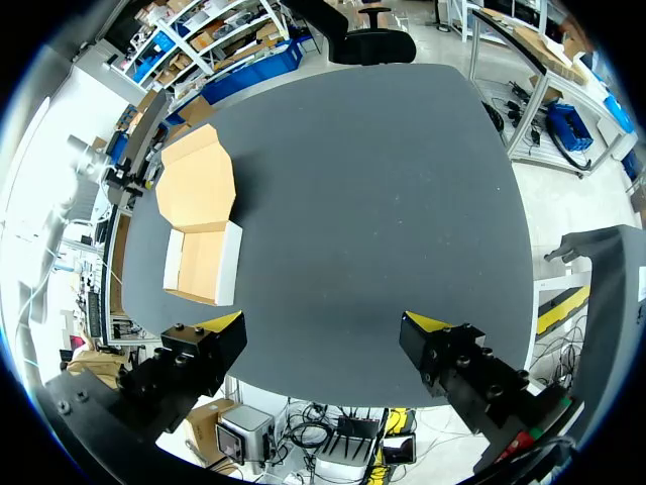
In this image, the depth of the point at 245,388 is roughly 38.6 inches.
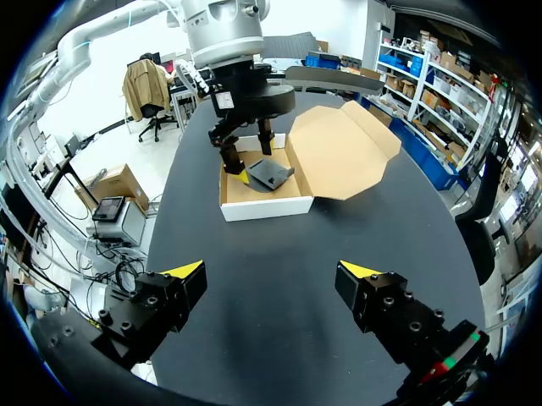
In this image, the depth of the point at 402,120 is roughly 75.1 inches.
